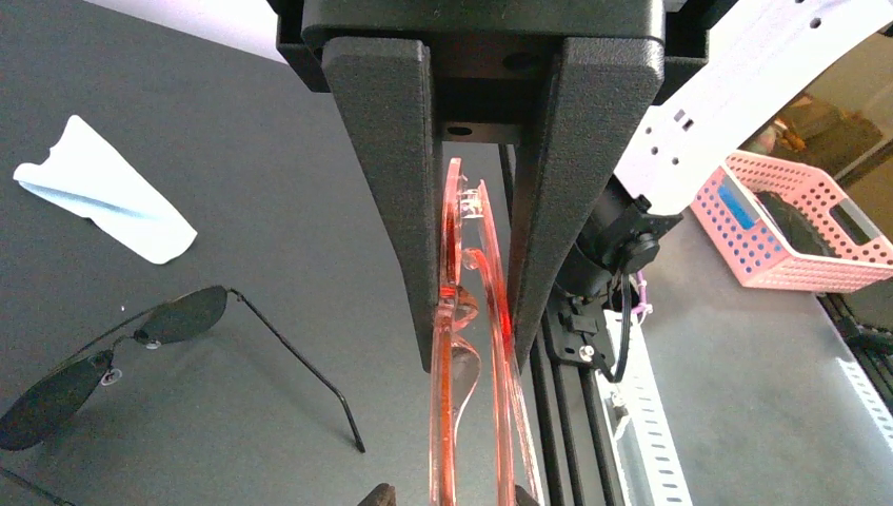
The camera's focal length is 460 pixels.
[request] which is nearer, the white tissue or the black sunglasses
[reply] the black sunglasses
